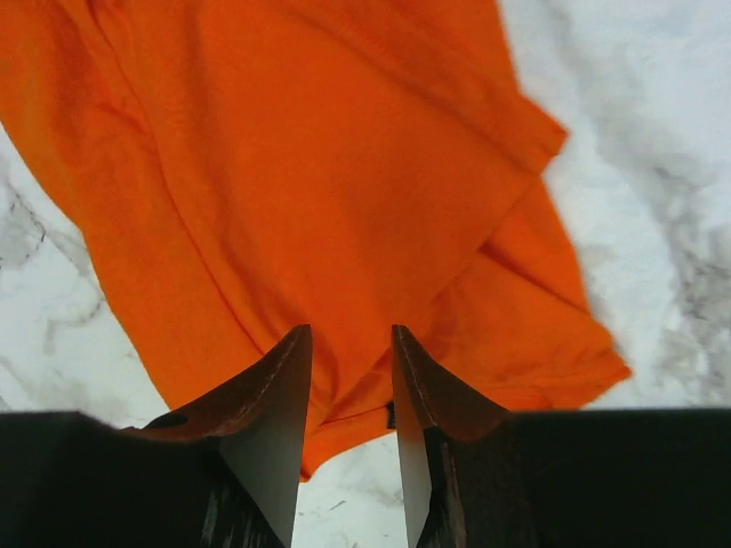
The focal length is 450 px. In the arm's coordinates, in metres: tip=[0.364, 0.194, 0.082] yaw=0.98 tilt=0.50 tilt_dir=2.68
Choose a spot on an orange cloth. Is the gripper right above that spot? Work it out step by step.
Orange cloth: at (267, 166)
Spot straight below the gripper: (362, 275)
Gap right in the picture ≈ -0.040 m
Gap up in the picture ≈ 0.048 m
Picture right, in the arm's axes = (cos(yaw), sin(yaw)) = (cos(0.98), sin(0.98)) = (0.557, 0.830)
Picture up, in the arm's axes = (-sin(yaw), cos(yaw)) = (-0.830, 0.557)
Move = gap right × picture right + gap up × picture up = -0.040 × (0.557, 0.830) + 0.048 × (-0.830, 0.557) = (-0.062, -0.006) m
New position = tip + move = (0.364, 0.194) + (-0.062, -0.006) = (0.302, 0.188) m
Distance to move = √((-0.062)² + (-0.006)²) = 0.062 m
Lined up (within 0.02 m)? 0.062 ≥ 0.02, so no
